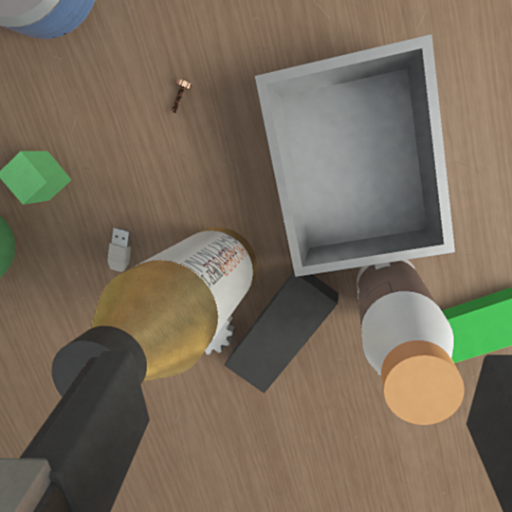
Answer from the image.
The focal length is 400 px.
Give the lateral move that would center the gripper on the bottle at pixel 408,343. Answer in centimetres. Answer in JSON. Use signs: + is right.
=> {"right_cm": 4.1}
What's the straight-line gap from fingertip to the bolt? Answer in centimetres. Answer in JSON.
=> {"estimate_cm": 23.3}
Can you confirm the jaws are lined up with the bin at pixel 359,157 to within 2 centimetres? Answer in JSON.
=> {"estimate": false}
